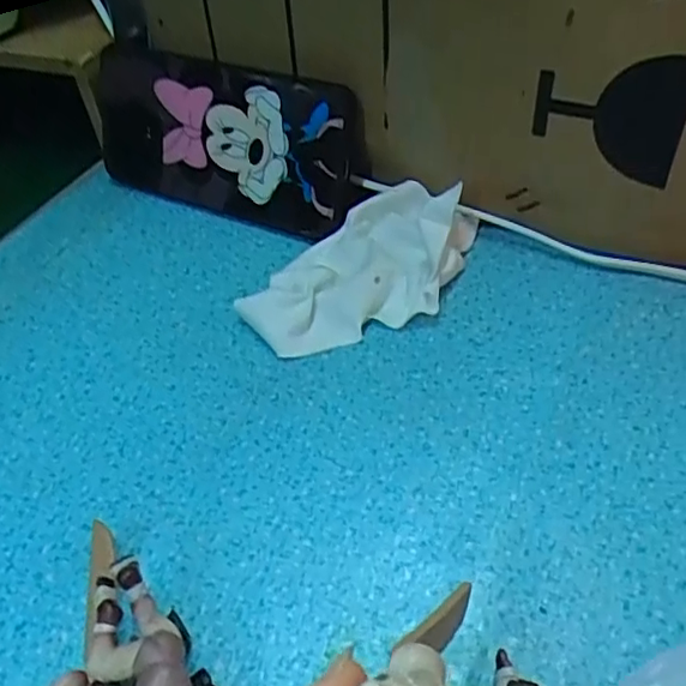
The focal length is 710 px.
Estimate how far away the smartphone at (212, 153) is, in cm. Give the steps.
Edge pixels: (97, 101), (360, 155)
Physical span parallel to the image plane ≈ 13.9 cm
Apparent span = √((360 - 97)² + (155 - 101)²) = 268 px
Depth = focal length · physical span / apparent span = 710 · 13.9 / 268 = 36.8 cm
